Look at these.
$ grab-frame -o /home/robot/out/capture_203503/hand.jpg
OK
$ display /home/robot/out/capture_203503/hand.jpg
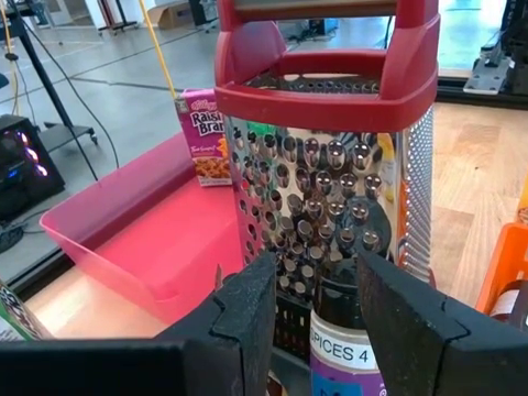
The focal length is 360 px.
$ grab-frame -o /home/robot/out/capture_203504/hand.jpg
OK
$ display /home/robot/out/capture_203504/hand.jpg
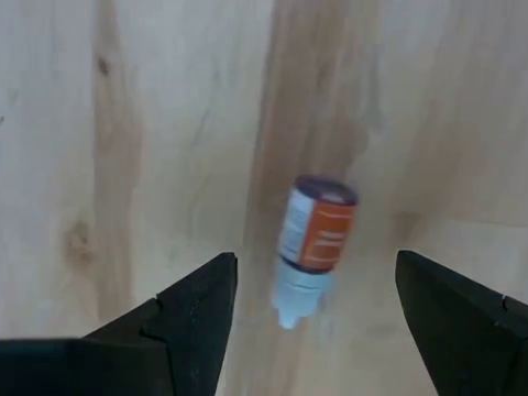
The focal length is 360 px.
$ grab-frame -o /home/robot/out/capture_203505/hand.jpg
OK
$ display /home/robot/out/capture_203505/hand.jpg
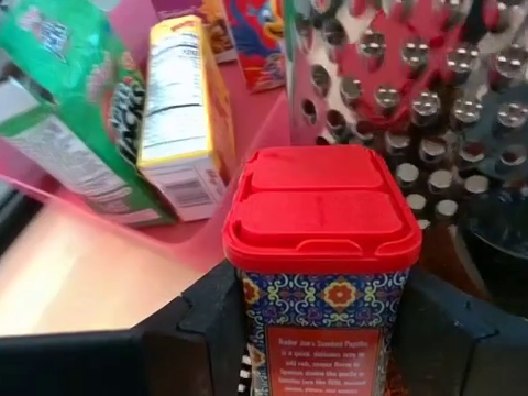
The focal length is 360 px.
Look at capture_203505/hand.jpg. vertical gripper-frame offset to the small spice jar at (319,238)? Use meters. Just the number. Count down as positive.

-0.022

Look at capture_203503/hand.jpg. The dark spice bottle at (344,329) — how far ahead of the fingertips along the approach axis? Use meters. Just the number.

0.042

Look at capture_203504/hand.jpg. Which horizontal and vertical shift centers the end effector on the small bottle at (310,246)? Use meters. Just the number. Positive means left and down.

(+0.002, -0.011)

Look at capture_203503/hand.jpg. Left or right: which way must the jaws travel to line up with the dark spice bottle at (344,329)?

right

